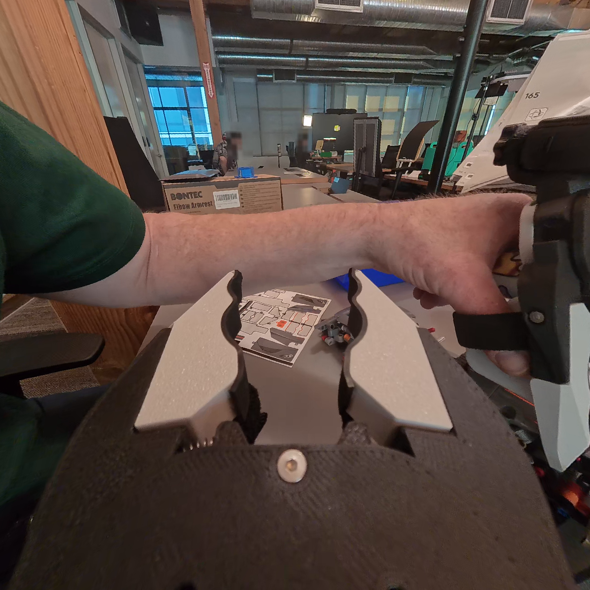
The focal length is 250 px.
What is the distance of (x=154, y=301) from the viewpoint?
25.9 centimetres

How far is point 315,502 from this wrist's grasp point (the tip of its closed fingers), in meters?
0.120

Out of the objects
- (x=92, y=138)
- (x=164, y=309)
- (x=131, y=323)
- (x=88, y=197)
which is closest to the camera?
(x=88, y=197)

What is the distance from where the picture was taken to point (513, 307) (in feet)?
0.485

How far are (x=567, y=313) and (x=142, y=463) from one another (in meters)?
0.179

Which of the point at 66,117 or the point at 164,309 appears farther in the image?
the point at 66,117

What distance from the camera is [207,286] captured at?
0.788ft

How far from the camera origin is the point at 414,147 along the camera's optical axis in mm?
2728

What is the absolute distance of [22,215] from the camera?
0.545 ft

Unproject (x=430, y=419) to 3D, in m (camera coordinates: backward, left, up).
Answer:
(-0.062, -0.034, -0.031)

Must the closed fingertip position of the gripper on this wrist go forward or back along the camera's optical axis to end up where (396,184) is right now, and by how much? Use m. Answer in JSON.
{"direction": "forward", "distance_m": 2.273}

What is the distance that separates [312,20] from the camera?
3662 millimetres

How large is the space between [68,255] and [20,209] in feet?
0.128

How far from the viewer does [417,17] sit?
3775 millimetres

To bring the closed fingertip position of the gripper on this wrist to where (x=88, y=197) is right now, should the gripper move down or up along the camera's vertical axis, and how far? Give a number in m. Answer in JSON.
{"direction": "up", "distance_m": 0.061}

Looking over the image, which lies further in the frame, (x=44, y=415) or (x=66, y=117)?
(x=66, y=117)

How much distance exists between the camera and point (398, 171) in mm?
2372

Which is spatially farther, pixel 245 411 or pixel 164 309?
pixel 164 309

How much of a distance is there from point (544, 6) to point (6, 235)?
7.151 meters

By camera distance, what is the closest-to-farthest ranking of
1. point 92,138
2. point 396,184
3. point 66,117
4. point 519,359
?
point 519,359, point 66,117, point 92,138, point 396,184

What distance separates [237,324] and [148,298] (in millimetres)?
193

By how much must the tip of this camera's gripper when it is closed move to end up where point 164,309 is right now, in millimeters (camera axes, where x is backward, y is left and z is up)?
(-243, 208, -38)

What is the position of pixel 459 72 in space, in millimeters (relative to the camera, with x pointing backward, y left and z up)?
(-780, -519, 701)

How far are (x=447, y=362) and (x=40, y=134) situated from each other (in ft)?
0.955

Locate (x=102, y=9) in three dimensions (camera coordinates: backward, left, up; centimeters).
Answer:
(-335.5, 261.4, 386.7)

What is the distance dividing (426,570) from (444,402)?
0.037 metres

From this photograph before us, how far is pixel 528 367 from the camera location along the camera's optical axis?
0.138 meters
